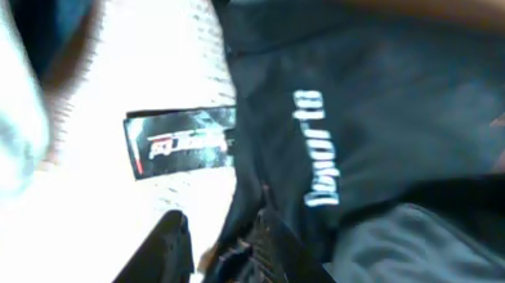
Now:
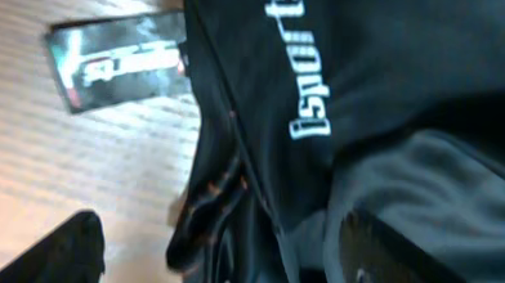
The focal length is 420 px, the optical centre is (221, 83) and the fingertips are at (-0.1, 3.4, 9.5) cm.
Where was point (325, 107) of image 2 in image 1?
[336, 184]
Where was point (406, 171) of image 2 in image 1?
[392, 234]
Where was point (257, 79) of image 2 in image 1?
[287, 162]
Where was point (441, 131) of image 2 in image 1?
[417, 205]
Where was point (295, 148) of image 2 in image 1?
[309, 213]
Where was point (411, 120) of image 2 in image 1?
[397, 196]
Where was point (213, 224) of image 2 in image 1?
[240, 271]
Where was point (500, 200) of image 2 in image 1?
[463, 259]
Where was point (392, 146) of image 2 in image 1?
[382, 214]
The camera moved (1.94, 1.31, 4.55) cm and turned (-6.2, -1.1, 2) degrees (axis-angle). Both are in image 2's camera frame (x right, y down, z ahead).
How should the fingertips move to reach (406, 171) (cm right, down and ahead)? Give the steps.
Same point in image 1: (392, 234)
Lens distortion: small
With the camera's turn undone = (392, 234) rotated by (6.2, 1.1, -2) degrees = (400, 179)
Parallax in y = 179 - 171 = 8 px, too small to triangulate
Estimated depth ≈ 14.2 cm
Right of the camera = (x - centre x) · depth / focal length = (406 - 221) · 14.2 / 420 = 6.3 cm
Down from the camera = (y - centre y) · depth / focal length = (171 - 83) · 14.2 / 420 = 3.0 cm
From the fingertips = (right, down, depth) - fingertips = (6.3, 3.0, 14.2) - (-0.1, 3.4, 9.5) = (6.4, -0.4, 4.7) cm
Would the fingertips close on that exact spot? no
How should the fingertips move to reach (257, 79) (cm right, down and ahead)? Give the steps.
Same point in image 1: (287, 162)
Lens distortion: small
With the camera's turn undone = (287, 162) rotated by (6.2, 1.1, -2) degrees = (296, 113)
Parallax in x = 296 - 257 = 39 px
Pixels from centre = 296 - 221 = 75 px
Depth = (focal length · move right - pixels from centre · move ahead) / parallax = (420 · 1.94 - 75 · 4.55) / 39 = (814.8 - 341.25) / 39 = 473.55 / 39 = 12.1 cm
Right of the camera = (x - centre x) · depth / focal length = (257 - 221) · 12.1 / 420 = 1.0 cm
Down from the camera = (y - centre y) · depth / focal length = (79 - 83) · 12.1 / 420 = -0.1 cm
From the fingertips = (right, down, depth) - fingertips = (1.0, -0.1, 12.1) - (-0.1, 3.4, 9.5) = (1.1, -3.5, 2.6) cm
Would the fingertips close on that exact spot? no
